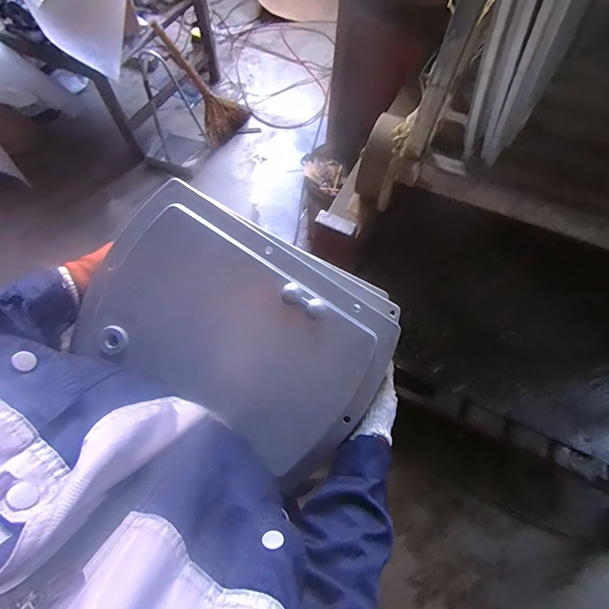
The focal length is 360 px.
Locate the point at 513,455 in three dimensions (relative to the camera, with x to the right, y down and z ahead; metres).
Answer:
(0.676, 0.489, 1.152)

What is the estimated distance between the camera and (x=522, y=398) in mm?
1164

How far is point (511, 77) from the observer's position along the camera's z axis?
1.371 ft

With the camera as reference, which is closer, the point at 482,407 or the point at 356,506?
the point at 356,506

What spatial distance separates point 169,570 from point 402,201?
135.9 centimetres

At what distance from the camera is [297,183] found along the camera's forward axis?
5.901 ft

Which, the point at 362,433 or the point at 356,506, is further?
the point at 362,433

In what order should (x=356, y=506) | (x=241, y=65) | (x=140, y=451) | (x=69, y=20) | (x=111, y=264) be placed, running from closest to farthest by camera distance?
1. (x=140, y=451)
2. (x=356, y=506)
3. (x=111, y=264)
4. (x=69, y=20)
5. (x=241, y=65)

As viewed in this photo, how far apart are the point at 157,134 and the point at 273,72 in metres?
0.81

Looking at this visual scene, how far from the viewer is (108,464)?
204 millimetres

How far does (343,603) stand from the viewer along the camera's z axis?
1.062 ft

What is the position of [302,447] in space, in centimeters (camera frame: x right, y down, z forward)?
(-0.2, 17.8, 44.4)

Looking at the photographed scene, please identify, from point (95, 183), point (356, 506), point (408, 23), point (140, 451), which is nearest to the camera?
point (140, 451)

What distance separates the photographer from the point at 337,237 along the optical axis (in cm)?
142.9

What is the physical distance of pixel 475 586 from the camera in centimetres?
112.5

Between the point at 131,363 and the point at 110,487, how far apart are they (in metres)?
0.25

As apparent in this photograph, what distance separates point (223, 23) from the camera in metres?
2.18

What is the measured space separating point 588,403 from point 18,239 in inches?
99.78

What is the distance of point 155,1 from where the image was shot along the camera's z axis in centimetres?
148.5

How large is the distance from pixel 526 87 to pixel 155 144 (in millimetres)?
1822

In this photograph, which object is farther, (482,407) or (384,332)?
(482,407)

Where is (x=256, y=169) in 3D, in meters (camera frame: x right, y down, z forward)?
(-0.250, -0.703, 1.857)

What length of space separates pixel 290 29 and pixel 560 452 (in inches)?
103.69
